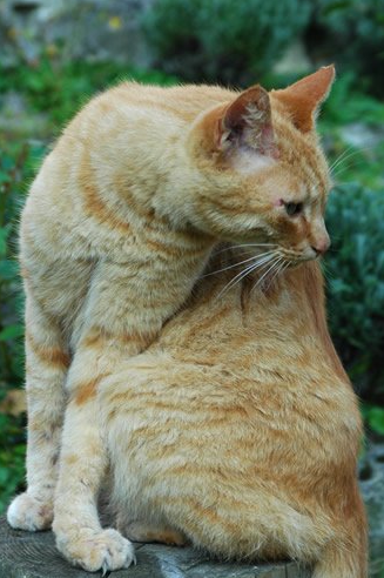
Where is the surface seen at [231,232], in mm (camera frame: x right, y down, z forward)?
(106, -151, 2733)

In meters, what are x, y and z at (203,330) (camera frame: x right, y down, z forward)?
(0.03, 0.11, 2.83)

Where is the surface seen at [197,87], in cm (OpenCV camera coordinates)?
(2, -58, 298)

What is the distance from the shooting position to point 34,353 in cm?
296

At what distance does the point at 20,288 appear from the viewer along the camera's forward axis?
411 centimetres

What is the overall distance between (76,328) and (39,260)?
0.22 metres

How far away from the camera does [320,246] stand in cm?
273

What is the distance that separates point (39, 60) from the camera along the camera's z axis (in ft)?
28.4

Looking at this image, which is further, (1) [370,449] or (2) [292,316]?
(1) [370,449]

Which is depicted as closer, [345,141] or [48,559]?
[48,559]

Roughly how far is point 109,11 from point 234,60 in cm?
122

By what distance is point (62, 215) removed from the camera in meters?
2.77

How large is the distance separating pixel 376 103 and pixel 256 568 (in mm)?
6726

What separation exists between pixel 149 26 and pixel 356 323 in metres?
5.13

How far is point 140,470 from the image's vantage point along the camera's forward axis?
2.68m

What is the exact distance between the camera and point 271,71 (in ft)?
31.0

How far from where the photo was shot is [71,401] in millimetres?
2859

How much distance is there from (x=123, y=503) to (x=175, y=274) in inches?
24.5

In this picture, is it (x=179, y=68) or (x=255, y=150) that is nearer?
(x=255, y=150)

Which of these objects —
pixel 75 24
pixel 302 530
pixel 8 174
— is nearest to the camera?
pixel 302 530

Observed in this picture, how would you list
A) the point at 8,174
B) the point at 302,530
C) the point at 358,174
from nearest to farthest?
the point at 302,530, the point at 8,174, the point at 358,174

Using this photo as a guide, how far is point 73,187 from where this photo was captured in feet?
9.12

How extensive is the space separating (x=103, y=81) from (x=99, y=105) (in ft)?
18.9
